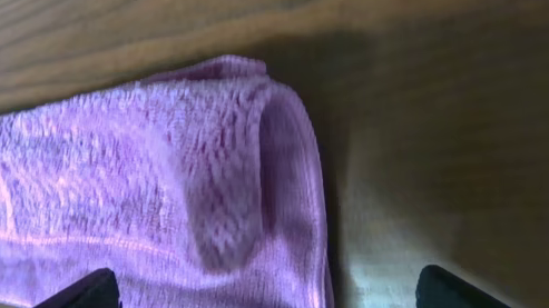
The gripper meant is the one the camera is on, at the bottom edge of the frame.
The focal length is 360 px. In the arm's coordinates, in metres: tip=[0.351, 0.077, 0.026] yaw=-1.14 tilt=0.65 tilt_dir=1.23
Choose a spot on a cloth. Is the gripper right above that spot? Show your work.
Cloth: at (147, 178)
Going straight down, the gripper lands at: (301, 270)
Error right in the picture ≈ -0.065 m
Error up in the picture ≈ 0.029 m
Picture right, in the arm's axes = (cos(yaw), sin(yaw)) = (cos(-1.14), sin(-1.14)) = (0.418, -0.909)
Picture up, in the arm's axes = (-sin(yaw), cos(yaw)) = (0.909, 0.418)
Move = error right × picture right + error up × picture up = -0.065 × (0.418, -0.909) + 0.029 × (0.909, 0.418) = (-0.001, 0.071) m
New position = tip + move = (0.351, 0.077) + (-0.001, 0.071) = (0.350, 0.148) m
Distance to move = √((-0.001)² + 0.071²) = 0.071 m
Lined up (within 0.02 m)? 0.071 ≥ 0.02, so no
